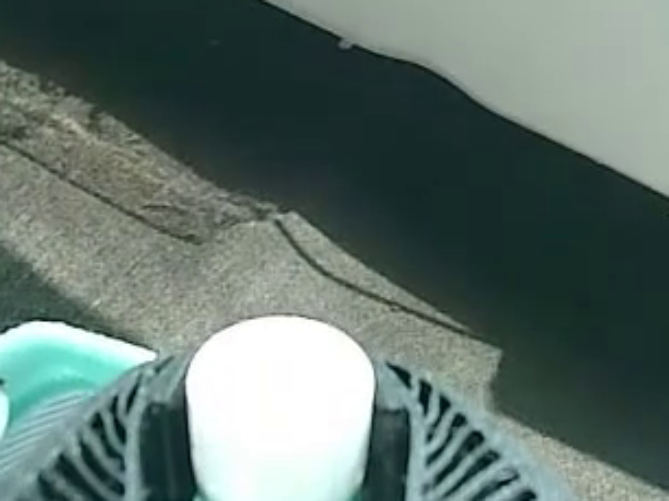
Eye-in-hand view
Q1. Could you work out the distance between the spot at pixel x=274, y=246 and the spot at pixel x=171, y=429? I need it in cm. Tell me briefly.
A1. Just about 29.8 centimeters.

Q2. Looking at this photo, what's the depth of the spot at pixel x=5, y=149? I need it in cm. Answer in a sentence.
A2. It's about 44.9 centimeters away.

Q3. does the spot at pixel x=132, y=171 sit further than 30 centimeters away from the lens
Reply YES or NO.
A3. YES

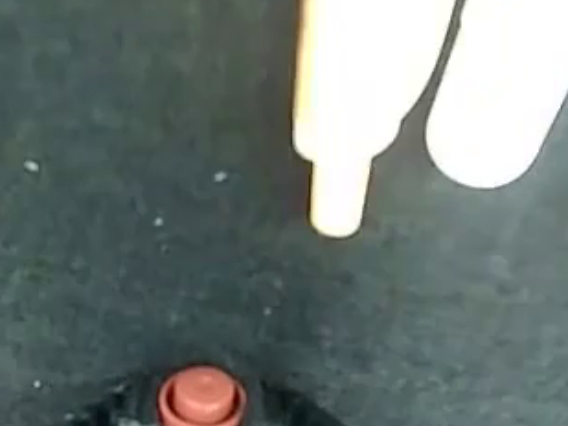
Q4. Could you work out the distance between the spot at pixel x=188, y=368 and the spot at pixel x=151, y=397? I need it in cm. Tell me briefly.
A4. Just about 0.8 centimeters.

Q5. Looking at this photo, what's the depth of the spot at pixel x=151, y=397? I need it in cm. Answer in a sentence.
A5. It's about 12.7 centimeters away.

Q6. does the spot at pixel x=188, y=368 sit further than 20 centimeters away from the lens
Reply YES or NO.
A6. NO

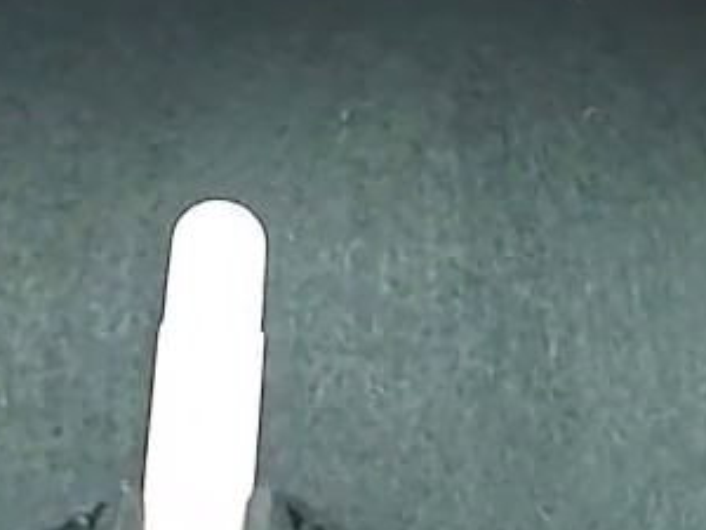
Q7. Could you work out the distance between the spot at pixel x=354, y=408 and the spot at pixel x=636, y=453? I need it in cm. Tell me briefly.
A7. Just about 4.3 centimeters.

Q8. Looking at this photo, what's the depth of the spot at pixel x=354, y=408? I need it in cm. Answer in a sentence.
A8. It's about 15.9 centimeters away.

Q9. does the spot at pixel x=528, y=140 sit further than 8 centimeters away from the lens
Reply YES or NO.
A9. YES

